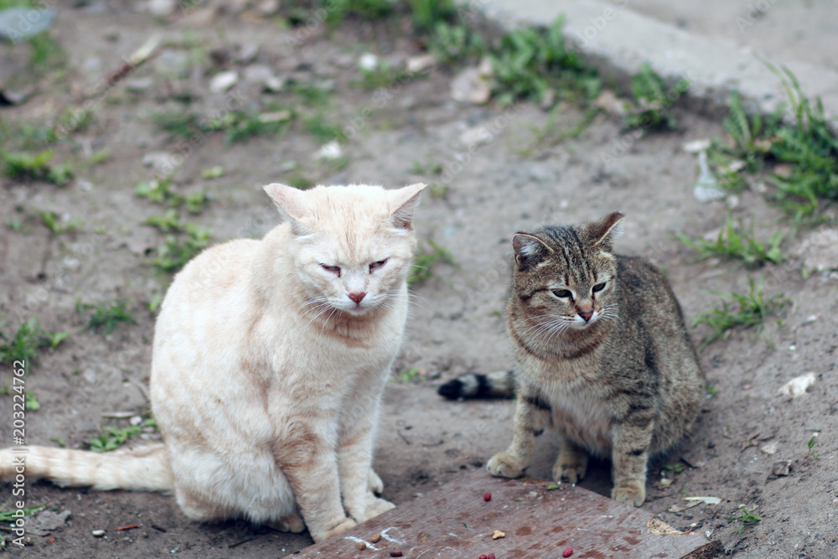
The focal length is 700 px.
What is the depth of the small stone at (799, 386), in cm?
372.1
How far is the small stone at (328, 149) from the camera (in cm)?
648.0
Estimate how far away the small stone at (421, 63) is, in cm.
740.2
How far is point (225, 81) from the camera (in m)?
7.223
